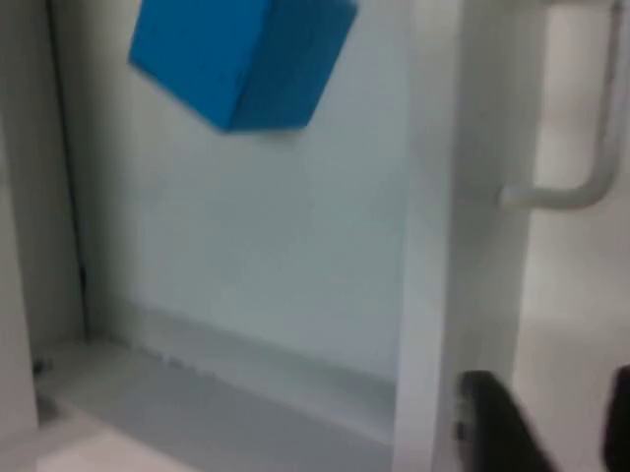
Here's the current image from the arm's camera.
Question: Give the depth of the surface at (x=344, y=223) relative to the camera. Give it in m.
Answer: 0.252 meters

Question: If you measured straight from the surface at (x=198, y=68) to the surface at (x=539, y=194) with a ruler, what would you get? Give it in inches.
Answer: 4.7 inches

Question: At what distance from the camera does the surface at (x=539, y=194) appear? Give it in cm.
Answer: 19.4 centimeters

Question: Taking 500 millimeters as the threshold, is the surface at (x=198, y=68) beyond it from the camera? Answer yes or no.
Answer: no

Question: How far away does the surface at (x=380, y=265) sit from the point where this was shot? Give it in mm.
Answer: 243 millimeters

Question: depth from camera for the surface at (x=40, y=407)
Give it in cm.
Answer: 28.0 centimeters

